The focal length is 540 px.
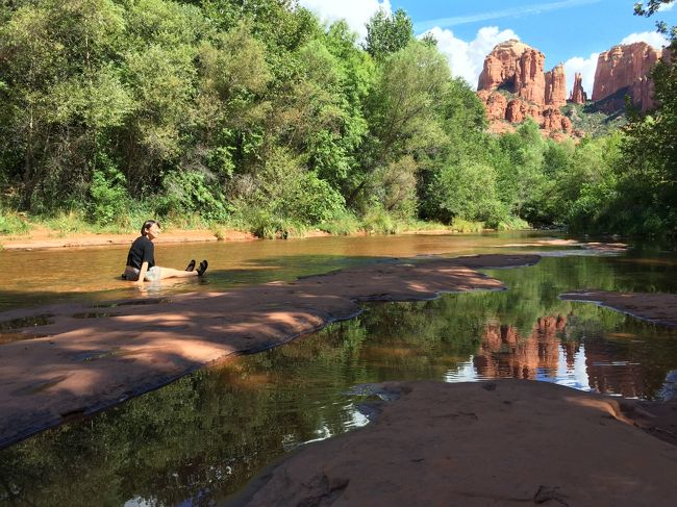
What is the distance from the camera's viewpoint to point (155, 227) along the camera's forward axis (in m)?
12.3

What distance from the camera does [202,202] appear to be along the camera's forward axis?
32094 millimetres

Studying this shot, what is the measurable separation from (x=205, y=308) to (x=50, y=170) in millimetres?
23501

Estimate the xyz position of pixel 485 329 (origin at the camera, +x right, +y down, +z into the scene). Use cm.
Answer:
(208, 107, 763)

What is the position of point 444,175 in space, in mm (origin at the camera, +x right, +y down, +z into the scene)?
(10039, -7418, 51438)

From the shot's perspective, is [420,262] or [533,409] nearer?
[533,409]

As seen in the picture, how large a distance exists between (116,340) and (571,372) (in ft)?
15.8

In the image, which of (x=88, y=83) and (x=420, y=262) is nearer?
(x=420, y=262)

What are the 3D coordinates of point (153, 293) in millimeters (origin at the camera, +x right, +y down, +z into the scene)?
(-3589, 768, 10516)

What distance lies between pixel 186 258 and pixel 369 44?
5248cm

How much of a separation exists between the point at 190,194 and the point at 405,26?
41.5m

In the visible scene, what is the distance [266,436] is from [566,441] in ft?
6.37

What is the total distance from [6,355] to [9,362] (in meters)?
0.34

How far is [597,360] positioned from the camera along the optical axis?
5.92 meters

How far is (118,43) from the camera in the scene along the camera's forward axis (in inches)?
1123

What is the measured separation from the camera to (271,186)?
112ft

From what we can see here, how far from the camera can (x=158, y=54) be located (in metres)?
27.3

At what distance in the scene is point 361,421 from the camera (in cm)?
402

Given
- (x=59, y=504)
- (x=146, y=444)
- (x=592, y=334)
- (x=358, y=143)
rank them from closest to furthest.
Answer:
1. (x=59, y=504)
2. (x=146, y=444)
3. (x=592, y=334)
4. (x=358, y=143)

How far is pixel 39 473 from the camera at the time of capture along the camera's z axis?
10.5ft

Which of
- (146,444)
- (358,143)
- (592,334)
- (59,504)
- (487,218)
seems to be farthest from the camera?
(487,218)

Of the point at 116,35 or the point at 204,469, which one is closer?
the point at 204,469

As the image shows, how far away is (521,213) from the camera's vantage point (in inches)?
2886
